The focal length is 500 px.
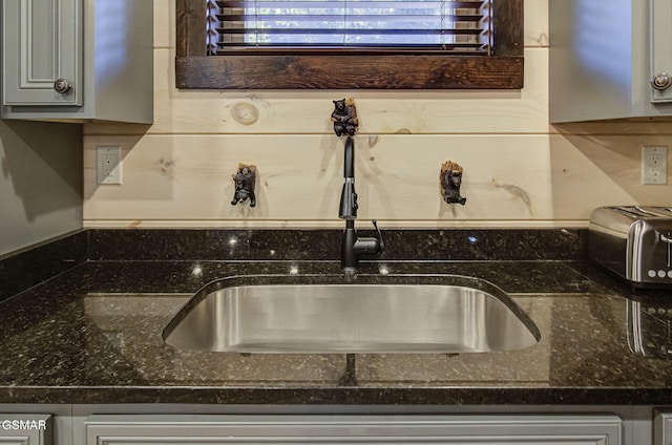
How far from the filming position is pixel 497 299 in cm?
117

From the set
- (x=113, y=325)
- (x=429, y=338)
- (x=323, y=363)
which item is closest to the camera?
(x=323, y=363)

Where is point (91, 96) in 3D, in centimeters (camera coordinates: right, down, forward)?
(-51, -26, 105)

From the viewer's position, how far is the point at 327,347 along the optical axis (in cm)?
124

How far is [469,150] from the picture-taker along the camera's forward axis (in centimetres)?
144

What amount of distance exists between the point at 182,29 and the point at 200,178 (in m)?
0.42

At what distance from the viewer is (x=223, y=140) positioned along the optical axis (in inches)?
56.7

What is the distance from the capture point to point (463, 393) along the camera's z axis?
2.27 ft

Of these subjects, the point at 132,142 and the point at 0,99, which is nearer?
the point at 0,99

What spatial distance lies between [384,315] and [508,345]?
1.04 ft

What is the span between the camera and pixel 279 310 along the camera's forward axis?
127 cm

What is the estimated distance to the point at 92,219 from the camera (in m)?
1.45

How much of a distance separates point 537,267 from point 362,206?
1.67 feet

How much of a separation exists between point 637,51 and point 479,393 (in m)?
0.80

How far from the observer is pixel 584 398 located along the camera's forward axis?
2.26 feet

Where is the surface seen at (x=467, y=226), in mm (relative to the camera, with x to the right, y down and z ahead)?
(382, 11, 1459)

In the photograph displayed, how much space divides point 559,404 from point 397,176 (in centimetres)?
85

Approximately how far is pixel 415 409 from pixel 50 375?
524 millimetres

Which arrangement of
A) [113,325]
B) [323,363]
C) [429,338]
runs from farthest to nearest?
[429,338]
[113,325]
[323,363]

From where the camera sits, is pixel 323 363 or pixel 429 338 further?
pixel 429 338

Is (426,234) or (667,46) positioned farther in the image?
(426,234)

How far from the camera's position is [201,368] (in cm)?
74

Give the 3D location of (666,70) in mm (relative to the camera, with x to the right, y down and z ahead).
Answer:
(663, -305, 1012)
